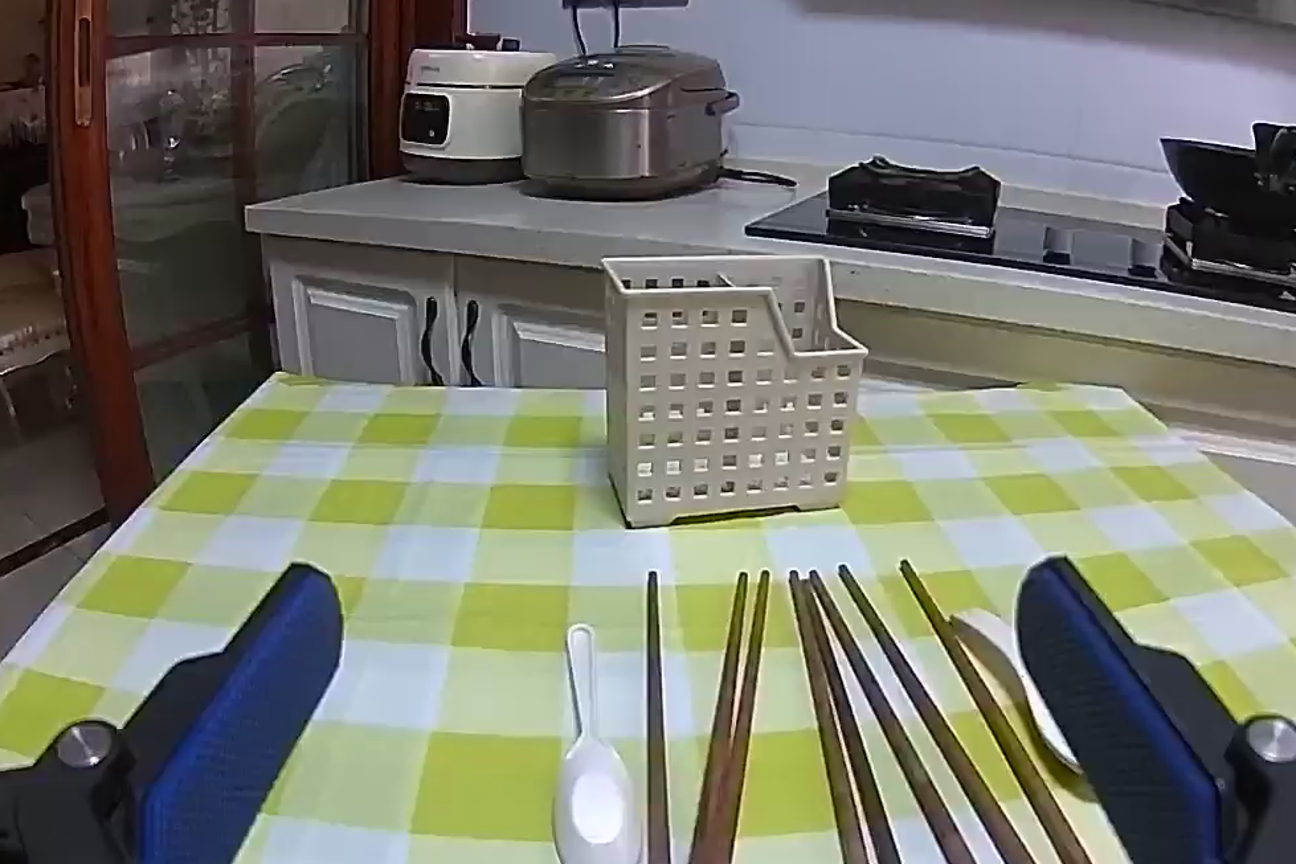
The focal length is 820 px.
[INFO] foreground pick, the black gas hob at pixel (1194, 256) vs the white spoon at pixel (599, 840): The white spoon
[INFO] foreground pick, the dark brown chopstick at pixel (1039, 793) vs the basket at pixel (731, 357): The dark brown chopstick
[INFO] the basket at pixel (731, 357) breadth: 14.9 centimeters
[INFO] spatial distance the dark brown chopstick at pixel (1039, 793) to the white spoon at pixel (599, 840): 17.7 centimeters
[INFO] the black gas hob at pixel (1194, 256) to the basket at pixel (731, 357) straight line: 71.5 centimeters
